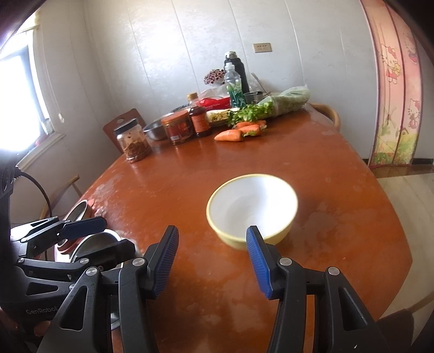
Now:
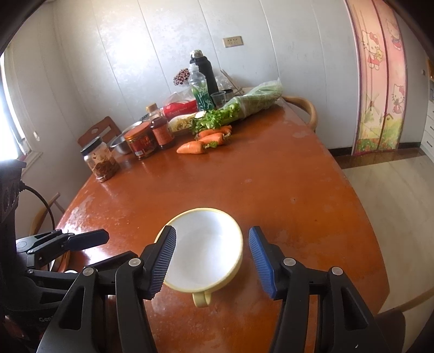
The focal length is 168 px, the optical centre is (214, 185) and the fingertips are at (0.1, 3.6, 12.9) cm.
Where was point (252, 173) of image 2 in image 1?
[289, 158]
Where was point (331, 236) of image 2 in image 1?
[362, 209]
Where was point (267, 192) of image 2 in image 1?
[304, 173]
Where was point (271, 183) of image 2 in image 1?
[306, 166]
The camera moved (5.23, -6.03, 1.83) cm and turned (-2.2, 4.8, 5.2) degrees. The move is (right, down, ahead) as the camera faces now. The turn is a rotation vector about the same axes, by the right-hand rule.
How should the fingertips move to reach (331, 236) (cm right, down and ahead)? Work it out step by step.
In image 1: (362, 209)
Lens distortion: too large to triangulate
Estimated depth ≈ 18.2 cm
Right of the camera ≈ 16.3 cm
Down from the camera ≈ 7.1 cm
From the fingertips = (right, down, depth) - fingertips = (16.3, 7.1, 18.2) - (0.1, 3.6, 12.9) = (16.2, 3.5, 5.3) cm
Would the fingertips close on that exact spot? no
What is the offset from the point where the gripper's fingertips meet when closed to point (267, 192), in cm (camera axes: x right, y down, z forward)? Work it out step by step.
In image 1: (304, 173)
Lens distortion: too large to triangulate
Estimated depth ≈ 27.6 cm
Right of the camera ≈ 9.1 cm
Down from the camera ≈ 1.2 cm
From the fingertips = (right, down, depth) - fingertips = (9.1, 1.2, 27.6) - (0.1, 3.6, 12.9) = (9.0, -2.4, 14.7) cm
Would the fingertips close on that exact spot? no
